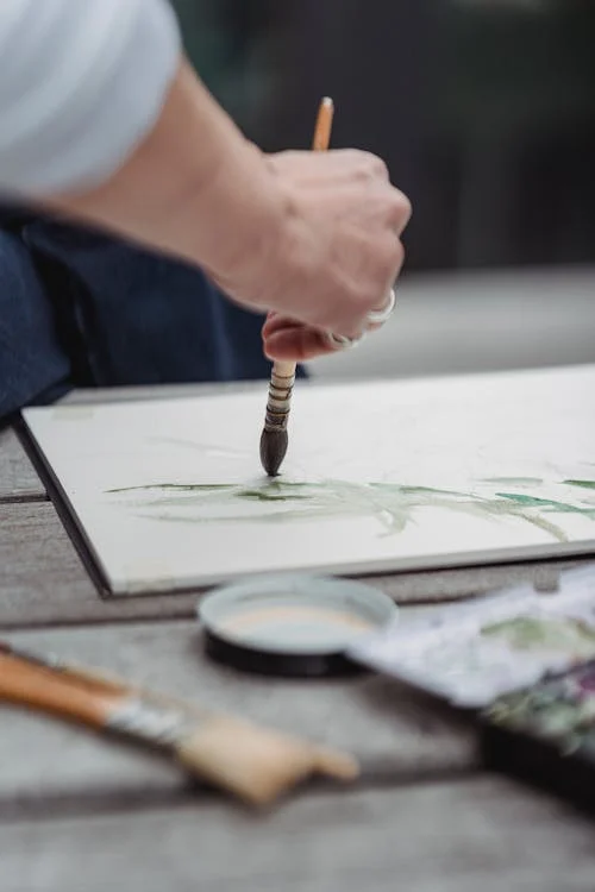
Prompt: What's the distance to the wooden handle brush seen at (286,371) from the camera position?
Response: Approximately 119.1 cm.

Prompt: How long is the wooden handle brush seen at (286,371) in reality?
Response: Somewhere around 20.5 cm.

